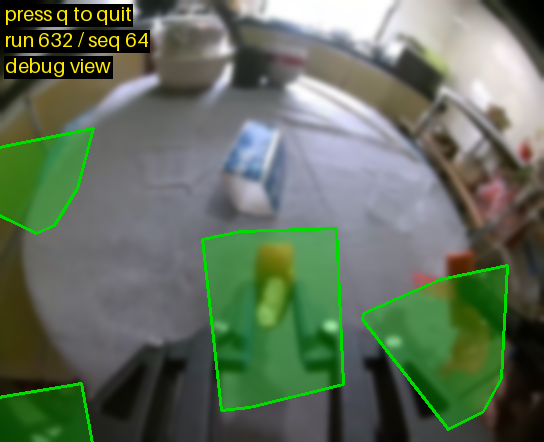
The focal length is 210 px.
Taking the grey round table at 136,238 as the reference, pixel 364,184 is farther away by 12.6 centimetres.
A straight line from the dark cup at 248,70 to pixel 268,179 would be 35.7 centimetres long.
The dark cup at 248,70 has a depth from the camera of 35.3 centimetres.
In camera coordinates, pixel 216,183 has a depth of 22.0 centimetres.
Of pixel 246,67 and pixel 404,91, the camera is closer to pixel 246,67.
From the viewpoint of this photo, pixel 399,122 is 119.8 centimetres away.
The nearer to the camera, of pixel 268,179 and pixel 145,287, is pixel 145,287.
